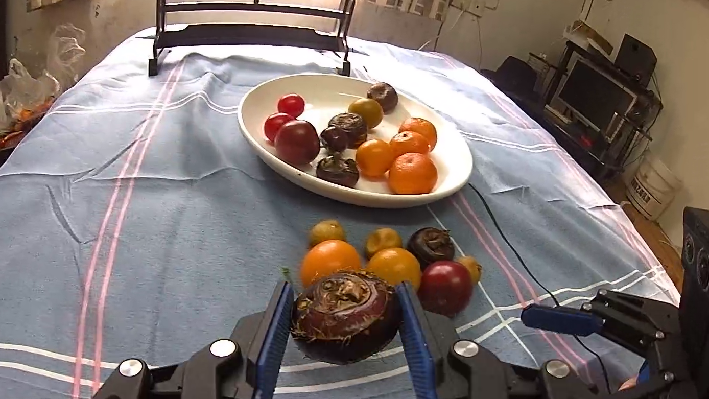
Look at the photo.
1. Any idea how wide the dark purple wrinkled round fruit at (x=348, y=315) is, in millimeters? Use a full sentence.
The dark purple wrinkled round fruit at (x=348, y=315) has a width of 38 mm.
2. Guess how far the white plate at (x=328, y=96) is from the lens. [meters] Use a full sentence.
The z-distance from the camera to the white plate at (x=328, y=96) is 0.402 m.
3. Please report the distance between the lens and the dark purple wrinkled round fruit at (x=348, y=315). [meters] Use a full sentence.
In camera coordinates, the dark purple wrinkled round fruit at (x=348, y=315) has a depth of 0.097 m.
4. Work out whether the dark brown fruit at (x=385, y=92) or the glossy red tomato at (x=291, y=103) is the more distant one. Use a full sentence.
Of the dark brown fruit at (x=385, y=92) and the glossy red tomato at (x=291, y=103), the one farther from the camera is the dark brown fruit.
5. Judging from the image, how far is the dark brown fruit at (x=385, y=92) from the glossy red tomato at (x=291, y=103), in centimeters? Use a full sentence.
The dark brown fruit at (x=385, y=92) and the glossy red tomato at (x=291, y=103) sit about 13.7 cm from each other.
